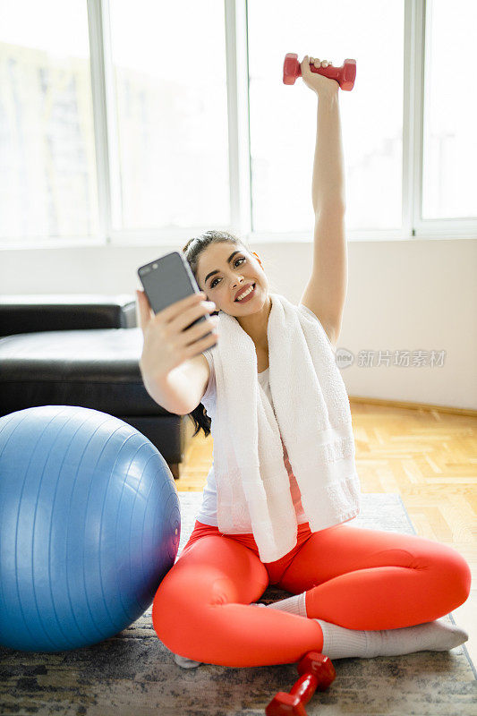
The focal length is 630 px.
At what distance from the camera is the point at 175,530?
1.28m

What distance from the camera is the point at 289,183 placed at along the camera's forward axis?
10.9 ft

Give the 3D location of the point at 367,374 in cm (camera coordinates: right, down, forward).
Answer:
(63, 8, 310)

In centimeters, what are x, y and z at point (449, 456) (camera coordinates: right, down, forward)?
(78, 37, 233)

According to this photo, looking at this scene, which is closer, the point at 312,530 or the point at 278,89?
the point at 312,530

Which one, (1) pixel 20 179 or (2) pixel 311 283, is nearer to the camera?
(2) pixel 311 283

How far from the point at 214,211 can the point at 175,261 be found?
267cm

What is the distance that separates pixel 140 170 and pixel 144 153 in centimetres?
10

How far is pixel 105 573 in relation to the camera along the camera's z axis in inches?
42.9

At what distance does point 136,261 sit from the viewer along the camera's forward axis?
349 centimetres

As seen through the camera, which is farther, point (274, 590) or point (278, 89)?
point (278, 89)

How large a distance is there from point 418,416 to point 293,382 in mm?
1731

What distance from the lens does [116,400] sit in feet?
6.75

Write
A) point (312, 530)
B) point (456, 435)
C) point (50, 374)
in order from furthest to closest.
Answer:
point (456, 435)
point (50, 374)
point (312, 530)

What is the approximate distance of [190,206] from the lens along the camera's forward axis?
3584 mm

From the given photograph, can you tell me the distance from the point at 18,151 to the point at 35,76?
1.42 feet

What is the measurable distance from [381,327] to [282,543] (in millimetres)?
1941

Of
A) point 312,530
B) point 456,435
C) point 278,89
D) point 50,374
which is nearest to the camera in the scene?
point 312,530

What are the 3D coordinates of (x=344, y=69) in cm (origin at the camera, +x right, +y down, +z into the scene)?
(22, -59, 130)

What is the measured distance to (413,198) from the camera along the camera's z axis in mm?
2961

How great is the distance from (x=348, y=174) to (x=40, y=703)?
2707 mm

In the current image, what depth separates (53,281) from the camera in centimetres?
362

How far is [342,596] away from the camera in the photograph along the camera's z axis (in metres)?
1.17
